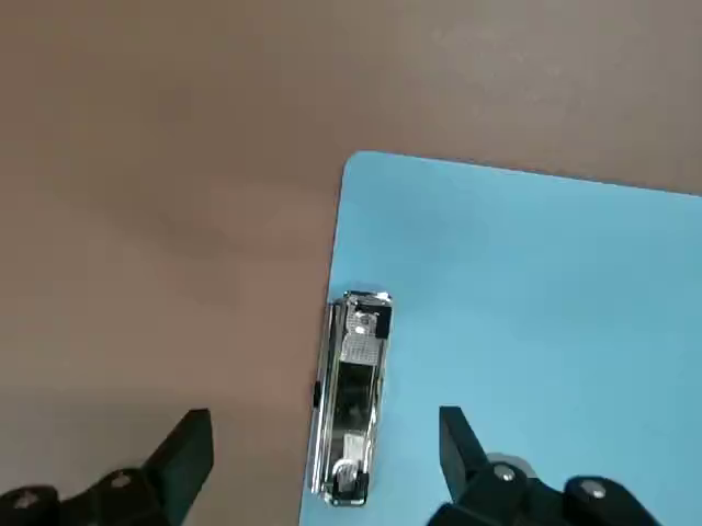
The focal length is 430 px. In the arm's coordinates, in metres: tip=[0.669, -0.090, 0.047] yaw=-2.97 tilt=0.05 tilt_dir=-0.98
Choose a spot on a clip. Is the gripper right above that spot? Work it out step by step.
Clip: pixel (354, 398)
Spot straight below the gripper: (335, 380)
Gap right in the picture ≈ 0.009 m
Gap up in the picture ≈ -0.008 m
Picture right, in the arm's axes = (cos(yaw), sin(yaw)) = (cos(-2.97), sin(-2.97)) = (-0.985, -0.171)
Picture up, in the arm's axes = (-sin(yaw), cos(yaw)) = (0.171, -0.985)
Move = gap right × picture right + gap up × picture up = 0.009 × (-0.985, -0.171) + (-0.008) × (0.171, -0.985) = (-0.010, 0.006) m
Goal = tip + move = (0.669, -0.090) + (-0.010, 0.006) = (0.659, -0.084) m
Length of the move = √((-0.010)² + 0.006²) = 0.012 m
Lined up (within 0.02 m)? 0.012 < 0.02, so yes
